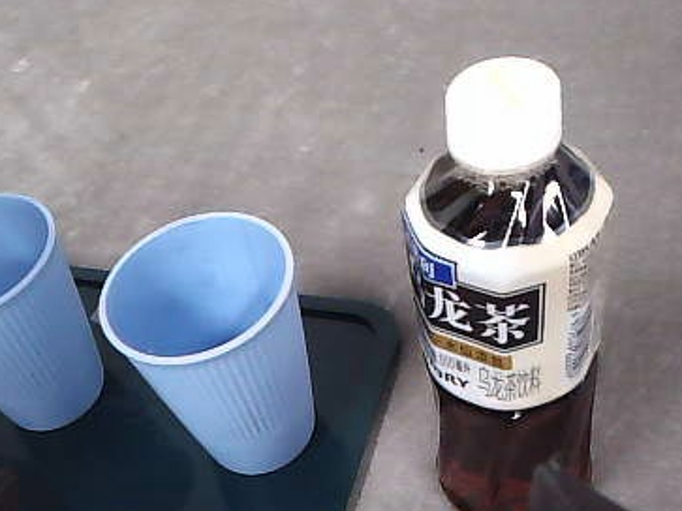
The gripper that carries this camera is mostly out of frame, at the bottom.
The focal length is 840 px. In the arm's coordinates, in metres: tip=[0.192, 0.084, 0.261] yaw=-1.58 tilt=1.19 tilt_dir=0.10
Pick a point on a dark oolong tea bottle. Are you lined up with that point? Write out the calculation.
Dark oolong tea bottle: at (504, 297)
Where the gripper would land if it went straight down: below the picture
Offset right in the picture ≈ 0.046 m
Offset up in the picture ≈ 0.107 m
Picture right, in the arm's axes = (cos(yaw), sin(yaw)) = (cos(-1.58), sin(-1.58)) = (-0.009, -1.000)
Picture up, in the arm's axes = (-sin(yaw), cos(yaw)) = (1.000, -0.009)
Move = offset right · picture right + offset up · picture up = 0.046 · (-0.009, -1.000) + 0.107 · (1.000, -0.009) = (0.107, -0.047) m
Goal = tip + move = (0.192, 0.084) + (0.107, -0.047) = (0.299, 0.037) m
Length of the move = √(0.107² + (-0.047)²) = 0.117 m
Lined up (within 0.02 m)? 0.117 ≥ 0.02, so no
